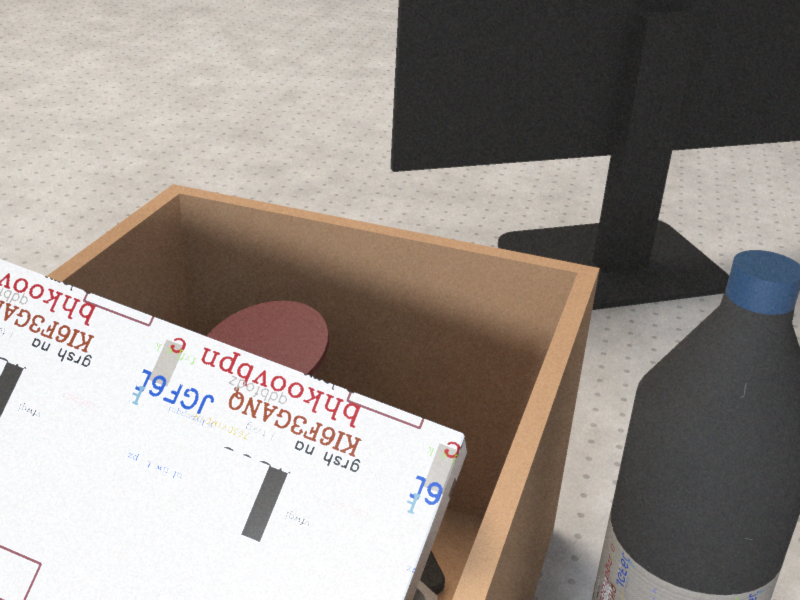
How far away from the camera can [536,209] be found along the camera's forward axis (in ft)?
3.958

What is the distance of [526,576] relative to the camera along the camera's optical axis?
0.562 m

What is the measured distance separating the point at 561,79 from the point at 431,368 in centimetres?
39.9

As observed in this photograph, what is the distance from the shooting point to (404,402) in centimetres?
70.0

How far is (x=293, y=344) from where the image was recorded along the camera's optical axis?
0.624 m

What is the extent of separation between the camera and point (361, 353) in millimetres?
692

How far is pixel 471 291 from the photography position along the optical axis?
63.9 centimetres

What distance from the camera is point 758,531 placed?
0.452m

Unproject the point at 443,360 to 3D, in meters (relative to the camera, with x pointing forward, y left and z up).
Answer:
(0.672, -0.030, -0.041)

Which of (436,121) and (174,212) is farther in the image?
(436,121)

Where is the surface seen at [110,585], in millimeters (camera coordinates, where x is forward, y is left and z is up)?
(383, 113, -111)

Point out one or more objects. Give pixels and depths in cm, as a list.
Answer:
- monitor [598,105]: 97.6 cm

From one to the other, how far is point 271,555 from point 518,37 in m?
0.653

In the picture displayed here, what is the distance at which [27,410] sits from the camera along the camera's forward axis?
404mm

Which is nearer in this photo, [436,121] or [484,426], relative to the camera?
[484,426]

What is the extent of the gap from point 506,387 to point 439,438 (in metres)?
0.284

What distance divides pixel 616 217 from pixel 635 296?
0.276 feet

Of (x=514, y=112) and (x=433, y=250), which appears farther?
(x=514, y=112)
